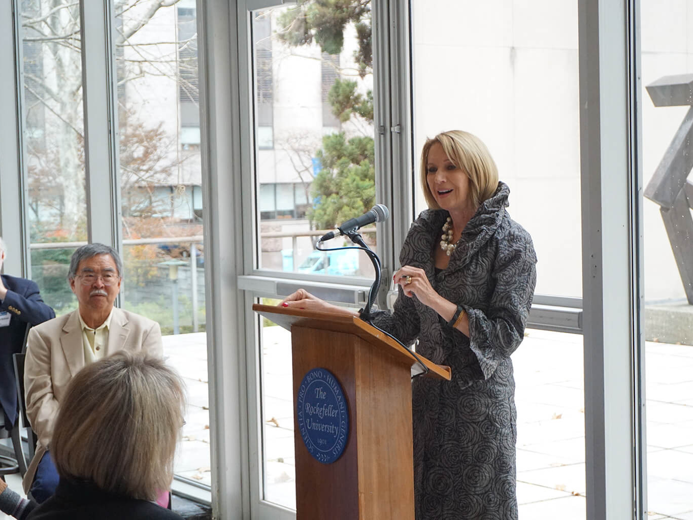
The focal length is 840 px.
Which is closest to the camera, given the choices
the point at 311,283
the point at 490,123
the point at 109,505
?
the point at 109,505

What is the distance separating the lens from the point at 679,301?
2.49 metres

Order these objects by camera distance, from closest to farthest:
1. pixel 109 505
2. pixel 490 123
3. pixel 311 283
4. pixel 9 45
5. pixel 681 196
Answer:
pixel 109 505 → pixel 681 196 → pixel 490 123 → pixel 311 283 → pixel 9 45

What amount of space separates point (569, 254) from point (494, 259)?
1.39 ft

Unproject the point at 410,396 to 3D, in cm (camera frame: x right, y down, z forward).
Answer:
(17, 36, 223)

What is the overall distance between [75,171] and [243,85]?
1949 millimetres

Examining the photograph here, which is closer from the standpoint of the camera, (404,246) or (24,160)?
(404,246)

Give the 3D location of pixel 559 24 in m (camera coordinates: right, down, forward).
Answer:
(0.69, -0.77, 2.73)

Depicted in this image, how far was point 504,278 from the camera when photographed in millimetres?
2389

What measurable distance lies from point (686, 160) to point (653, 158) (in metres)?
0.13

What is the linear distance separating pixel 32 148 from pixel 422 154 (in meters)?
4.12

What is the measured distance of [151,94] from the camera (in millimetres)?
4825

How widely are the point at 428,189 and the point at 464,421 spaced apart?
2.35 ft

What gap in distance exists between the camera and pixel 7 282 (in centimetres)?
464

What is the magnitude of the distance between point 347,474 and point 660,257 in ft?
3.85

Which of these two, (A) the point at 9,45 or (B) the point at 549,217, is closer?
(B) the point at 549,217

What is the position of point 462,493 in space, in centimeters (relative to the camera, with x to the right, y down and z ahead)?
(34, 68, 245)

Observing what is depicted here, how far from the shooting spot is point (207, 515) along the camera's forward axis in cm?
434

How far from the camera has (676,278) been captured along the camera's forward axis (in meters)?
2.49

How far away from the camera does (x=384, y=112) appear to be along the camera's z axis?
10.9 ft

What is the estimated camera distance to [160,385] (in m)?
1.78

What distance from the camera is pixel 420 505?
2.54m

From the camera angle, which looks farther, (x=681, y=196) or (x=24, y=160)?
(x=24, y=160)
